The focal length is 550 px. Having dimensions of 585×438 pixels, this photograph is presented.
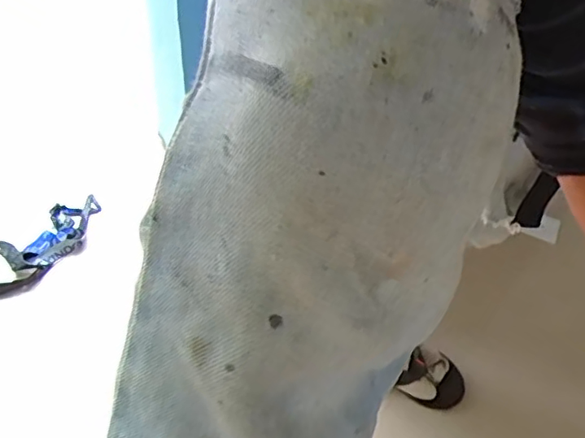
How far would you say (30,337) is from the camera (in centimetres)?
110.6

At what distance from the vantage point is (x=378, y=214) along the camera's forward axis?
0.149 metres

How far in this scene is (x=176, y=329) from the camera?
0.593 feet

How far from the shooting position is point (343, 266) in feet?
0.505

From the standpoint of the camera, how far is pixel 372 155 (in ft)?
0.465

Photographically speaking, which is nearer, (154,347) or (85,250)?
(154,347)

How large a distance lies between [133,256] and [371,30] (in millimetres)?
1262

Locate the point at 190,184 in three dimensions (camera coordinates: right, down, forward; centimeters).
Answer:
(-3.1, -1.0, 16.8)

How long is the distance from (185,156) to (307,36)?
5.2 cm

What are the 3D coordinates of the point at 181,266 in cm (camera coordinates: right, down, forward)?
(-3.6, 1.5, 17.6)

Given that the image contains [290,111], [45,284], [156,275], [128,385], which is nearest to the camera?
[290,111]

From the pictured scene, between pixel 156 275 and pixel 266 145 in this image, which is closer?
pixel 266 145

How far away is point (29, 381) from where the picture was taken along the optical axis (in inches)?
43.75

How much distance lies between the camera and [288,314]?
0.523ft

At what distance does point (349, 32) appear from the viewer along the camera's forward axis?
0.149m

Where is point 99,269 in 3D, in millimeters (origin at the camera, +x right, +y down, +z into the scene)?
(-440, 115, 1236)

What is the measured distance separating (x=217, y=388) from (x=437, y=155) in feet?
0.311

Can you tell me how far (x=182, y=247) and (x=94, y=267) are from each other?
1.131 metres

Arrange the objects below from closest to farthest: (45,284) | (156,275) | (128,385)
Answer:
(156,275), (128,385), (45,284)

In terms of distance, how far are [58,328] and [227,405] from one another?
110.9 centimetres

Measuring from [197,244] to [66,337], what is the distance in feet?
3.701

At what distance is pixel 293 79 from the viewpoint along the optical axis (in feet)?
0.472

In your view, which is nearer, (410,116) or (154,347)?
(410,116)
